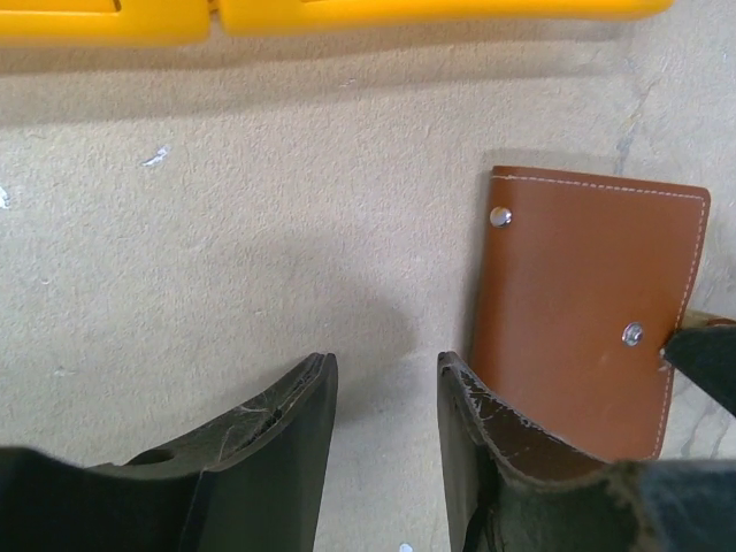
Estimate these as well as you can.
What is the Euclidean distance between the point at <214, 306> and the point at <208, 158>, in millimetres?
40 mm

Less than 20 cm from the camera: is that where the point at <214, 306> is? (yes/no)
yes

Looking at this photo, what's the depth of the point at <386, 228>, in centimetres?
15.1 cm

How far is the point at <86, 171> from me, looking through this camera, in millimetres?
128 mm

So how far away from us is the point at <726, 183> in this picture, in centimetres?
18.7 cm

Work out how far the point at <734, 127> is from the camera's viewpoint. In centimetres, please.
18.3 cm

